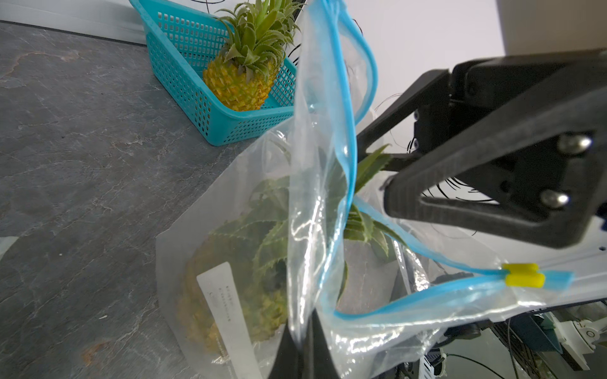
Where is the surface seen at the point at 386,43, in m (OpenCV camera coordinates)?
(0.232, -0.379, 0.578)

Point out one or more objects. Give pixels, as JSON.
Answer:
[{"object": "zip-top bag", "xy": [230, 230]}]

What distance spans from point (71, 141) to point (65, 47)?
183 mm

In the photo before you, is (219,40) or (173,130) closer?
(173,130)

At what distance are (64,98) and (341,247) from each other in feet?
1.376

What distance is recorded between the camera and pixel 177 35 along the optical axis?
0.408 meters

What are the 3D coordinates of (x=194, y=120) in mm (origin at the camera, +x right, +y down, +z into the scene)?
(-192, -119, 380)

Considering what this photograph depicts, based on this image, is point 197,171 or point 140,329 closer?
point 140,329

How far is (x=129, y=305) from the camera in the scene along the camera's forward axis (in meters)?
0.216

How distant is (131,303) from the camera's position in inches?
8.58

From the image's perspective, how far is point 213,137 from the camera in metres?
0.374

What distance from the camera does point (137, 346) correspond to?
20.3 cm

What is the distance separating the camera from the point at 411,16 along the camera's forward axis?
0.535 meters

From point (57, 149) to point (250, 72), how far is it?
0.844 ft

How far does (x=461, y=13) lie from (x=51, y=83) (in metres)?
0.781

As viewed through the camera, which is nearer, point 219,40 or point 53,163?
point 53,163

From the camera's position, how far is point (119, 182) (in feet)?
0.892

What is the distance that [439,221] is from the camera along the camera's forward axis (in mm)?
97
